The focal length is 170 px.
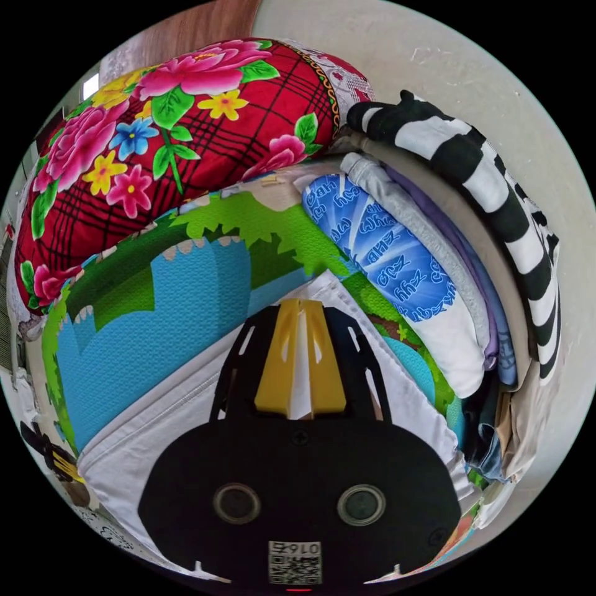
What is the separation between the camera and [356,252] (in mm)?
256

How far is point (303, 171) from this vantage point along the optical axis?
39.0cm

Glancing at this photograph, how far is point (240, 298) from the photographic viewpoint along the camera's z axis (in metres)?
0.249

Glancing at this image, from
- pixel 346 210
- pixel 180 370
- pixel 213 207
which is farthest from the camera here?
pixel 213 207

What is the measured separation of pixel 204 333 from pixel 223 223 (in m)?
0.201

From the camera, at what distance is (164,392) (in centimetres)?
18.2

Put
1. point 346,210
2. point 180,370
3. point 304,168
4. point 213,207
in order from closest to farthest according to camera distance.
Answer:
point 180,370 → point 346,210 → point 213,207 → point 304,168

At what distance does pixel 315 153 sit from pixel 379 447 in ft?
1.801

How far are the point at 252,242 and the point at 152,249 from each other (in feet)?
0.624

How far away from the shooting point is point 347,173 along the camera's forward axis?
22.4 cm

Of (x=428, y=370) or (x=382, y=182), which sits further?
(x=428, y=370)

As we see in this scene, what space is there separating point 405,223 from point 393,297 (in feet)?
0.368

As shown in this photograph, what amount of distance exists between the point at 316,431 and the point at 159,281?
0.306m

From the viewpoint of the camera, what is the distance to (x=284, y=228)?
30.5cm

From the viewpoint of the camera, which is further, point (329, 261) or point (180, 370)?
point (329, 261)

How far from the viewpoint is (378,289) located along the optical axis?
26.9 cm

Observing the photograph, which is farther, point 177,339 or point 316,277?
point 316,277

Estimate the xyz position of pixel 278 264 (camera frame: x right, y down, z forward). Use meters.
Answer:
(-0.036, -0.066, 0.279)

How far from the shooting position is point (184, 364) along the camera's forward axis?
0.204 metres

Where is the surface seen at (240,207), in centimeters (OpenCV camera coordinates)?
(-11.8, -19.2, 30.5)

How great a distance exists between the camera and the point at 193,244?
261 millimetres

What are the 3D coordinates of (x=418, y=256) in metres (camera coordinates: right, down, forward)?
(0.171, -0.070, 0.211)

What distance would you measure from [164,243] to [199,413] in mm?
286
